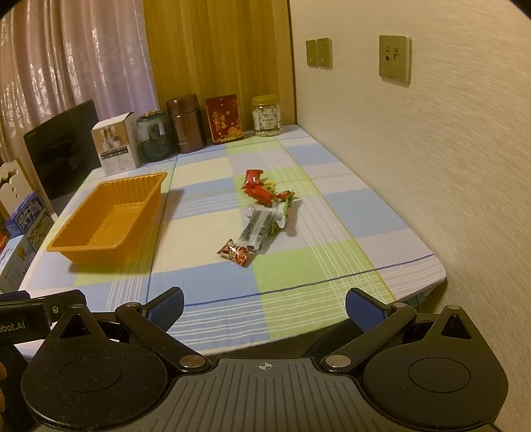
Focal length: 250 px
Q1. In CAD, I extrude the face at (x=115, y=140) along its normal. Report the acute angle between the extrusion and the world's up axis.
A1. 90°.

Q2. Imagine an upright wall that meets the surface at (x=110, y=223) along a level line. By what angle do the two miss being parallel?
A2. 88°.

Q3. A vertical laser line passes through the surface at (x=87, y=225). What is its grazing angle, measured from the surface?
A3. 16°.

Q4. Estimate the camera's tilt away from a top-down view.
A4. 54°.

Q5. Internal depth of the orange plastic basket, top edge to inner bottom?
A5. 66mm.

